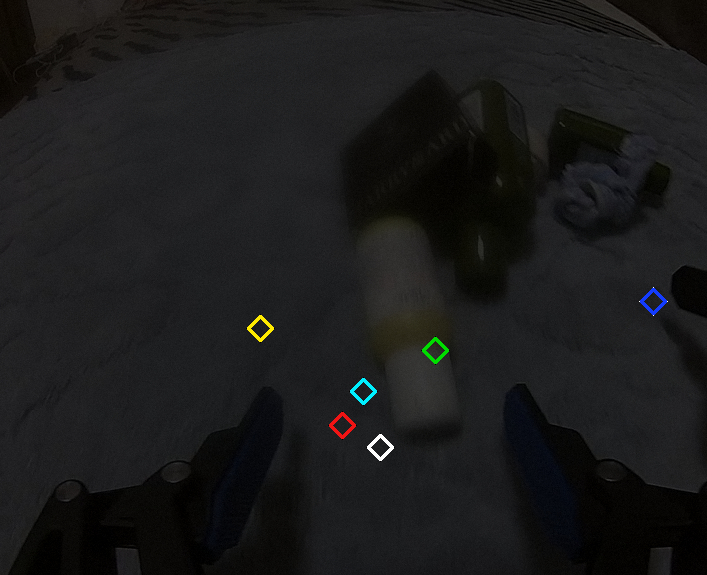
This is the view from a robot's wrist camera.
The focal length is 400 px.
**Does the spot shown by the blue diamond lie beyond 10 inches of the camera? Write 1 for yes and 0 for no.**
0

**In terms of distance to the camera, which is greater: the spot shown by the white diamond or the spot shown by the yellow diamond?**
It's the spot shown by the yellow diamond.

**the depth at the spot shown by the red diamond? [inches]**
Its depth is about 5.3 inches.

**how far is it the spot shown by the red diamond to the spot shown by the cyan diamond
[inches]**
It's about 0.6 inches.

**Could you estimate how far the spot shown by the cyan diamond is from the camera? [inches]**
Roughly 5.6 inches from the viewpoint.

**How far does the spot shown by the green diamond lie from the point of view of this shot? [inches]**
Roughly 5.0 inches from the viewpoint.

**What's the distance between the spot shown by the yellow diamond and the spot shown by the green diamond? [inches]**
They're about 2.9 inches apart.

